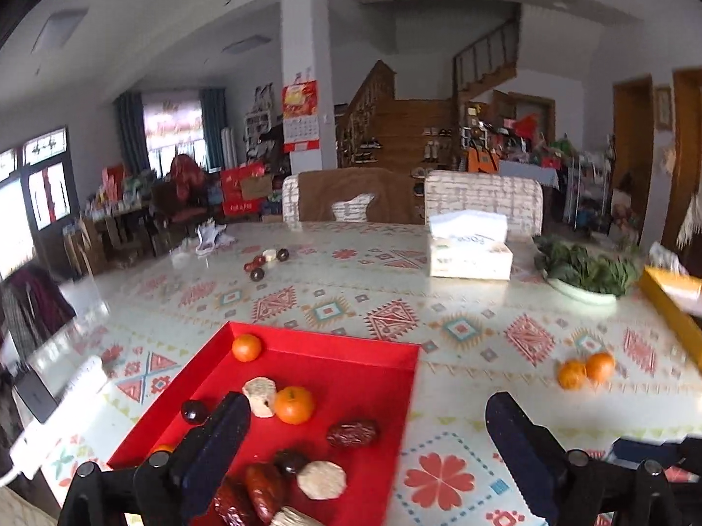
Starting at the red tray at (354, 377) in the picture, would you move down or up to reach the red box at (235, 204)? Format: JSON
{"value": "up"}
What is the camera-frame offset (left/right, up/down, forward/back) of the red box at (235, 204) relative to the tissue box at (466, 258)? In m, please. Roughly is fine. Count right and up and forward as positive. Format: JSON
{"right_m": -1.44, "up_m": 0.91, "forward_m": 2.11}
Horizontally, relative to the red tray at (354, 377), is the tissue box at (466, 258) left or right in the picture? Format: JSON
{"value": "right"}
Which way across the photo must the tissue box at (466, 258) be dragged so that it reaches the beige crumbly block at (259, 390)? Answer right or left. Format: JSON
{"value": "left"}
Depth check: is the red box at (235, 204) closer to or farther from the camera than the beige crumbly block at (259, 390) is? Answer closer or farther. Format: JSON
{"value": "farther"}
In camera depth, does carrying the tissue box at (466, 258) to the red tray at (354, 377) take it farther from the lens or closer to the lens? Format: JSON
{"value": "closer"}
